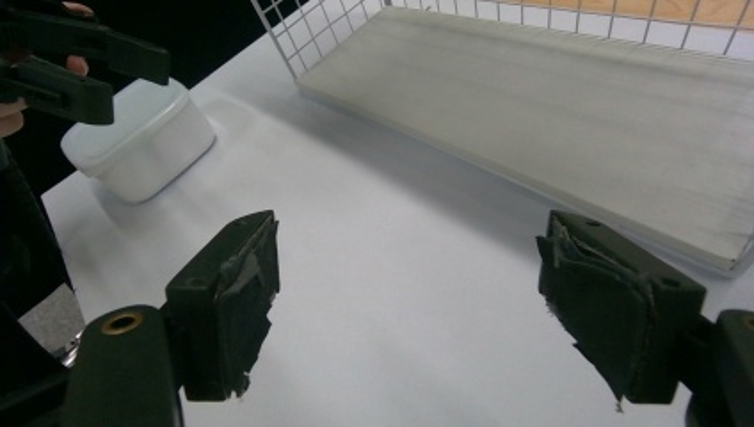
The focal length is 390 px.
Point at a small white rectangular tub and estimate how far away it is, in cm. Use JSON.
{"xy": [137, 141], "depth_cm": 35.4}
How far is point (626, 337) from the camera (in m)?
0.070
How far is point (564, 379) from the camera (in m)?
0.193
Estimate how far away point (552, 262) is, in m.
0.093
